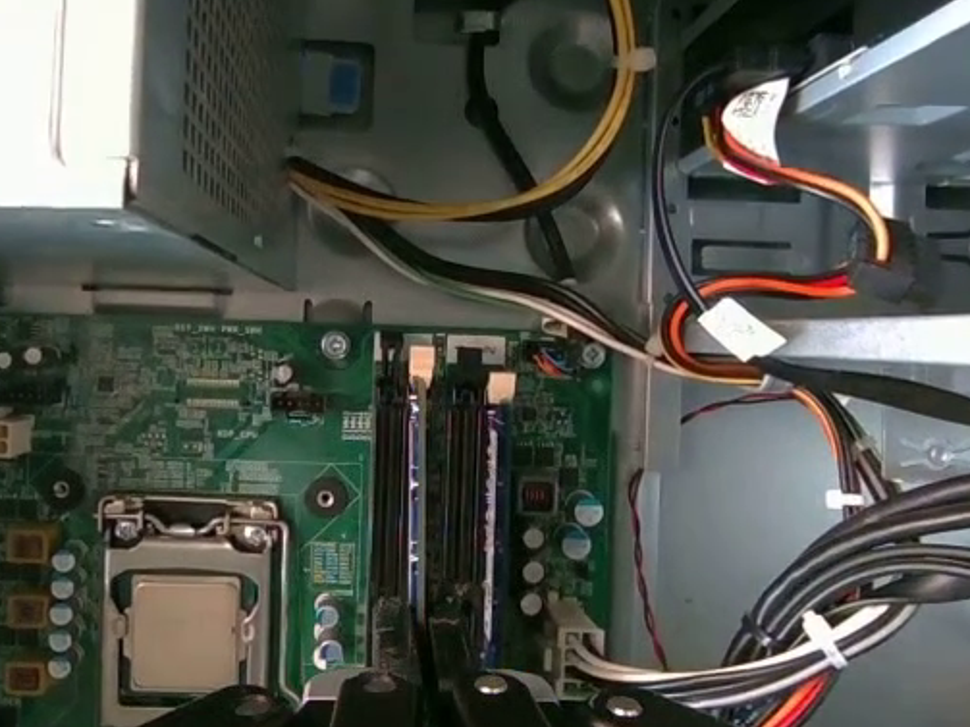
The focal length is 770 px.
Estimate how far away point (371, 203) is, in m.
0.196
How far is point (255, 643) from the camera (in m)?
0.210
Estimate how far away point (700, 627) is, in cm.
23.0
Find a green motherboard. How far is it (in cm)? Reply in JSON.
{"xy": [143, 400], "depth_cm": 21.6}
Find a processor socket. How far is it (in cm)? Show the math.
Location: (186, 619)
Edges: (105, 612), (284, 612)
Size in pixels = 284 - 105 = 179 px
True size ≈ 4.9 cm
Depth = focal length · true size / size in pixels = 770 · 4.9 / 179 = 21.1 cm
